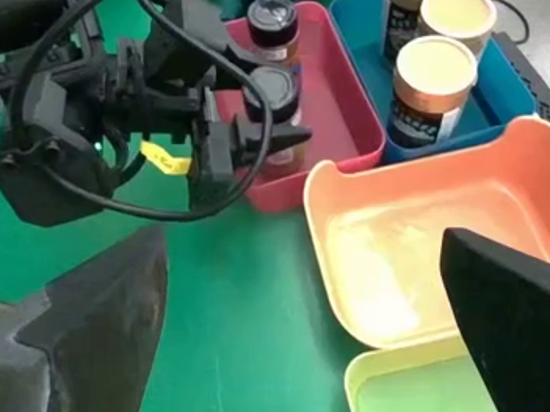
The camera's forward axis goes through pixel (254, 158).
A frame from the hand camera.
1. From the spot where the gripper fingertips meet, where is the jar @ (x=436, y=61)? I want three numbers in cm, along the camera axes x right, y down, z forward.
(12.3, -9.3, 27.8)
